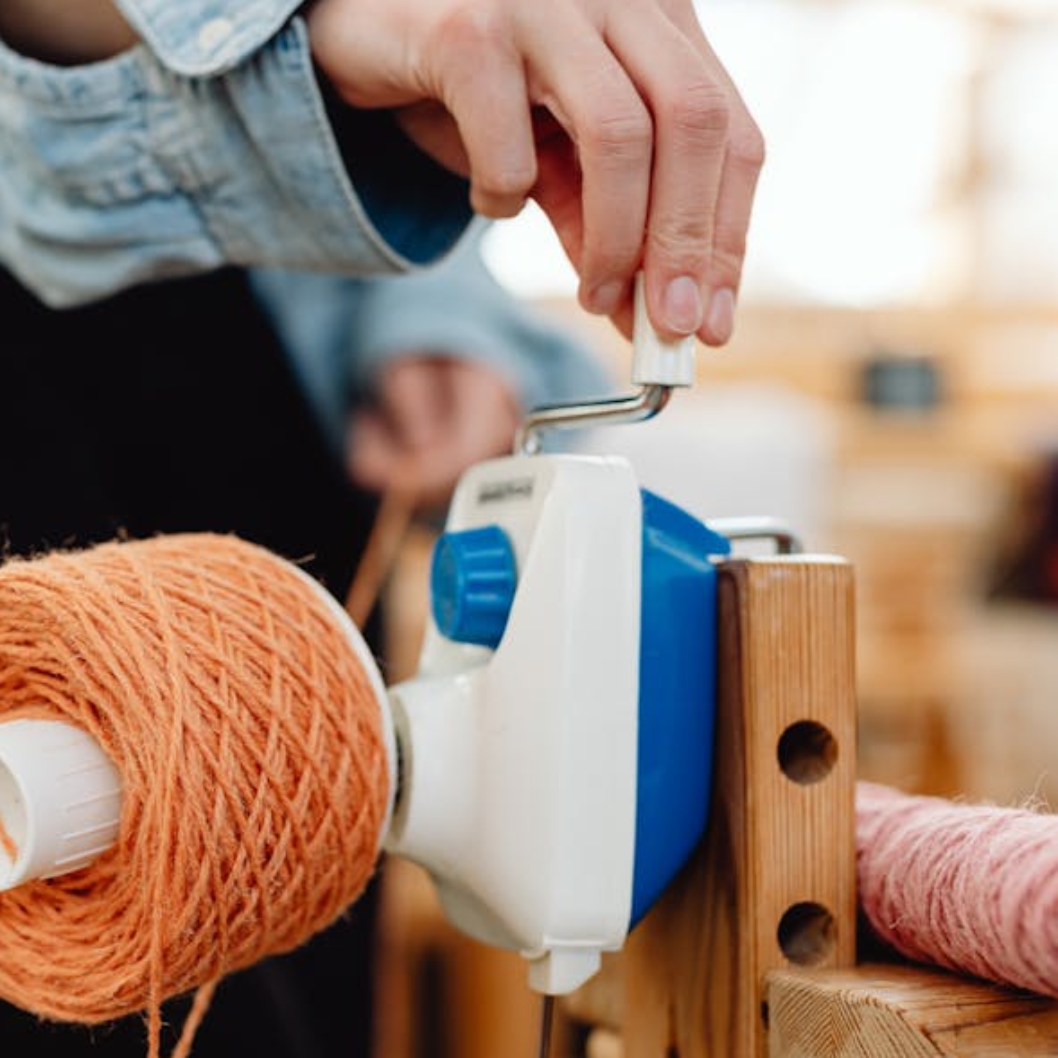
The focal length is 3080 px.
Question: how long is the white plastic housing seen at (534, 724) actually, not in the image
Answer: ~13.8 centimetres

